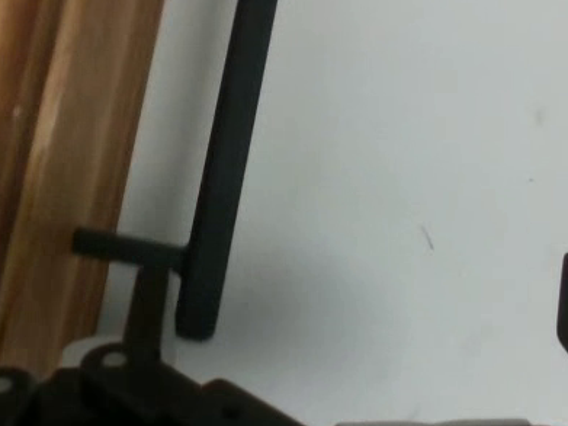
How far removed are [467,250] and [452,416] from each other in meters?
0.065

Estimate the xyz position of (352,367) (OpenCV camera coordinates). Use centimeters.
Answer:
(2.7, 6.1, 35.1)

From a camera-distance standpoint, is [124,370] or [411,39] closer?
[124,370]

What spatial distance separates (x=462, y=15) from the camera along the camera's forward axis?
37.6 cm

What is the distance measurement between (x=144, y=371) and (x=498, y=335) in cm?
24.5

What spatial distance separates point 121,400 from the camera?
12.4 centimetres

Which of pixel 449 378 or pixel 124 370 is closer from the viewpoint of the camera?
pixel 124 370

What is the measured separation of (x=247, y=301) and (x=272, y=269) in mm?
16

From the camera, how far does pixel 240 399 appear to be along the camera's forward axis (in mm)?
120

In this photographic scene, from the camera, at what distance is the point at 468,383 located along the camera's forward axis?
1.143ft

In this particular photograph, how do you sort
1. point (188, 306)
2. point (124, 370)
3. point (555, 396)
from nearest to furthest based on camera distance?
point (124, 370) → point (188, 306) → point (555, 396)

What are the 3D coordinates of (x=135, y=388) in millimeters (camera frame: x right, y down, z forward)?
(-21, 25, 126)

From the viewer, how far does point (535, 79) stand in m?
0.370

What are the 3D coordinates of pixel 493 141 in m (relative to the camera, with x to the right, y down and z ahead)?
(0.085, -0.029, 0.366)

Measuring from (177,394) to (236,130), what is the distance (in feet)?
0.559

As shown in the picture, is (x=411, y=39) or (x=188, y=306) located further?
(x=411, y=39)

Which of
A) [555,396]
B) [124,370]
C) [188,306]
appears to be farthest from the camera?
[555,396]

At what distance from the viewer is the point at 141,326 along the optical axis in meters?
0.153

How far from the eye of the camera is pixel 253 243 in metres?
0.361

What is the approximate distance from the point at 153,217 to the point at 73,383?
22.5 cm

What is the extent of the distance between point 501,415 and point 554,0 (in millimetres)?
171

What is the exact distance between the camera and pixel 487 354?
35.0 centimetres

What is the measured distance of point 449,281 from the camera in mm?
356
